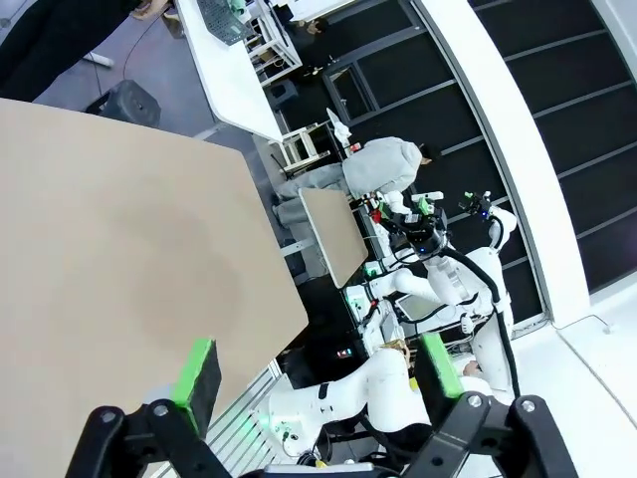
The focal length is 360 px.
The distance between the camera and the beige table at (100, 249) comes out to 49 centimeters.
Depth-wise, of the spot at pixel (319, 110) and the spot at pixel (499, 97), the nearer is the spot at pixel (499, 97).
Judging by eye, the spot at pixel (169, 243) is 65 centimeters from the camera.
